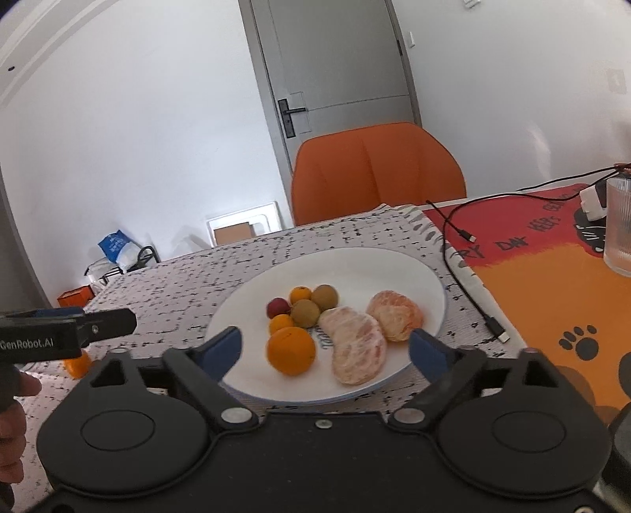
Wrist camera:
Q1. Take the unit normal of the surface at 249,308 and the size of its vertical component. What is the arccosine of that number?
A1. 39 degrees.

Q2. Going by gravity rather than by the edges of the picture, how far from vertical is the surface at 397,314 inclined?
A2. 65 degrees.

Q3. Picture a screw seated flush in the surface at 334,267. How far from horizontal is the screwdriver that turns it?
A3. 51 degrees.

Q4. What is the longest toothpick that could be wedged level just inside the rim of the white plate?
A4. 19.1 cm.

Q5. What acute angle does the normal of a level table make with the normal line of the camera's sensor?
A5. 66 degrees.

